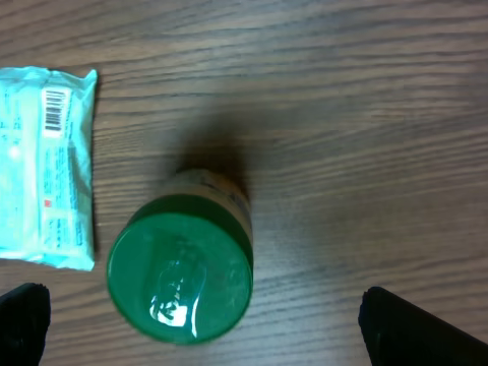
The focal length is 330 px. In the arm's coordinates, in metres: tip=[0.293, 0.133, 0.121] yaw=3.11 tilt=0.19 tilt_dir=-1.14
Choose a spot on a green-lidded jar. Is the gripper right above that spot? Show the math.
Green-lidded jar: pixel (180, 265)
Going straight down, the gripper lands at: (214, 239)
Gap right in the picture ≈ -0.015 m
Gap up in the picture ≈ -0.012 m
Picture right, in the arm's axes = (cos(yaw), sin(yaw)) = (cos(3.11), sin(3.11)) = (-1.000, 0.032)
Picture up, in the arm's axes = (-sin(yaw), cos(yaw)) = (-0.032, -1.000)
Move = gap right · picture right + gap up · picture up = -0.015 · (-1.000, 0.032) + (-0.012) · (-0.032, -1.000) = (0.015, 0.012) m
Target = tip + move = (0.293, 0.133) + (0.015, 0.012) = (0.308, 0.145) m
Length of the move = √(0.015² + 0.012²) = 0.019 m
Lined up (within 0.02 m)? 0.019 < 0.02, so yes
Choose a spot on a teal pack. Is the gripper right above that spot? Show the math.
Teal pack: pixel (31, 102)
Going straight down, the gripper lands at: (214, 239)
Gap right in the picture ≈ -0.116 m
Gap up in the picture ≈ 0.053 m
Picture right, in the arm's axes = (cos(yaw), sin(yaw)) = (cos(3.11), sin(3.11)) = (-1.000, 0.032)
Picture up, in the arm's axes = (-sin(yaw), cos(yaw)) = (-0.032, -1.000)
Move = gap right · picture right + gap up · picture up = -0.116 · (-1.000, 0.032) + 0.053 · (-0.032, -1.000) = (0.114, -0.057) m
Target = tip + move = (0.293, 0.133) + (0.114, -0.057) = (0.407, 0.076) m
Length of the move = √(0.114² + (-0.057)²) = 0.127 m
Lined up (within 0.02 m)? 0.127 ≥ 0.02, so no
